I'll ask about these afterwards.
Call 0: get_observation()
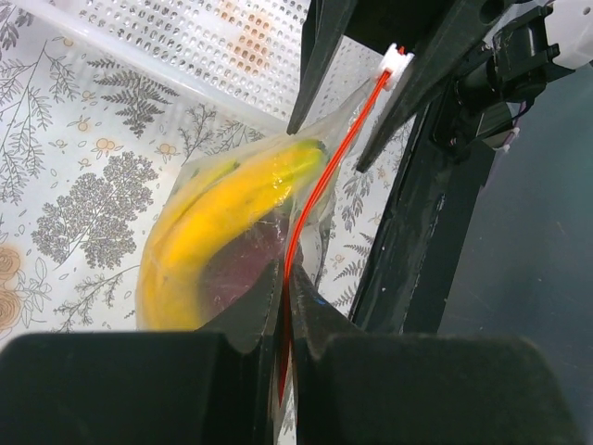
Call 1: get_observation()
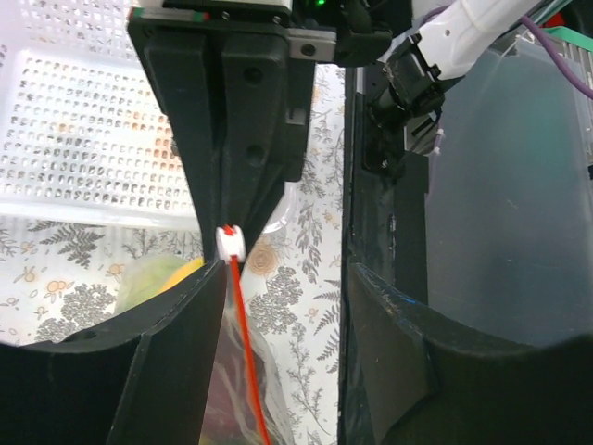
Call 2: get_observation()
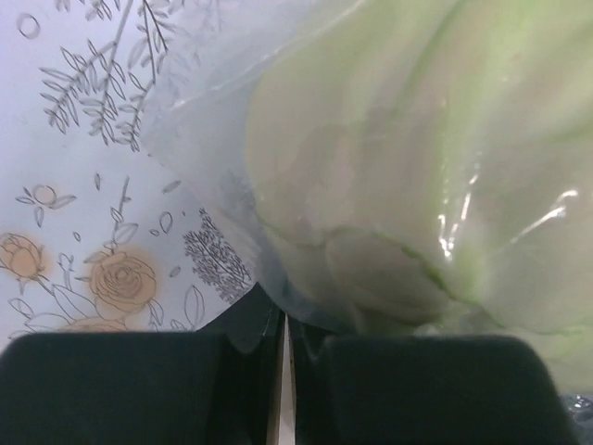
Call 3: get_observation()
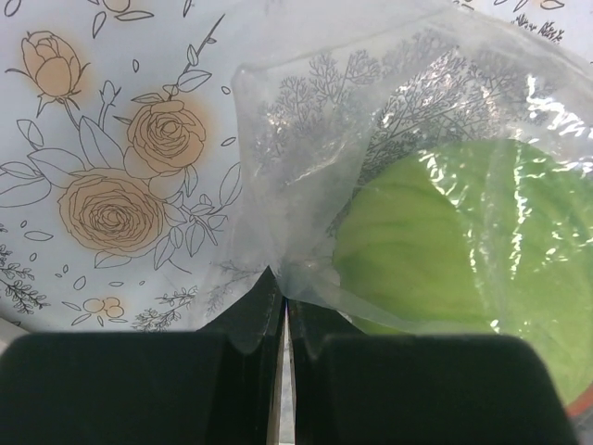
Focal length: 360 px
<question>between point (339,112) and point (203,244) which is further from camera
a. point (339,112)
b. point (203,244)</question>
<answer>b</answer>
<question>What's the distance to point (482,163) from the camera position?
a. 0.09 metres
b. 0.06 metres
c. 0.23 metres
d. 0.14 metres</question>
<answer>d</answer>
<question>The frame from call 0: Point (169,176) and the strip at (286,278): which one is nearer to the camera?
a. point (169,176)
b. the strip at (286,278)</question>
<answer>b</answer>
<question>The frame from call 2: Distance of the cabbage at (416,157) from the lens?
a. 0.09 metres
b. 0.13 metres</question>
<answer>b</answer>
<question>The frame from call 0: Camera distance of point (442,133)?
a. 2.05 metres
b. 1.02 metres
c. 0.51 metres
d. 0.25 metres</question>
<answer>c</answer>
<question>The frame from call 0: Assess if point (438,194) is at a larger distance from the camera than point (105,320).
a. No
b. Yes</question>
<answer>b</answer>
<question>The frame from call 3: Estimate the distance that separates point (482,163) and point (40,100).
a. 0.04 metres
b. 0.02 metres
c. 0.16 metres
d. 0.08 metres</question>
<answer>c</answer>
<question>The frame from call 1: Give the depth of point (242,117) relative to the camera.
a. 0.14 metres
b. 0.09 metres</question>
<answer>a</answer>
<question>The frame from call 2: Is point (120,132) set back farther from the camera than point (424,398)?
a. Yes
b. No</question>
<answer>a</answer>
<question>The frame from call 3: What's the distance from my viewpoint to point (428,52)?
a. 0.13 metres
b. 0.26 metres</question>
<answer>a</answer>
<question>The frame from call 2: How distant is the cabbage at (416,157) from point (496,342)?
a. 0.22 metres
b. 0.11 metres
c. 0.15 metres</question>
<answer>b</answer>
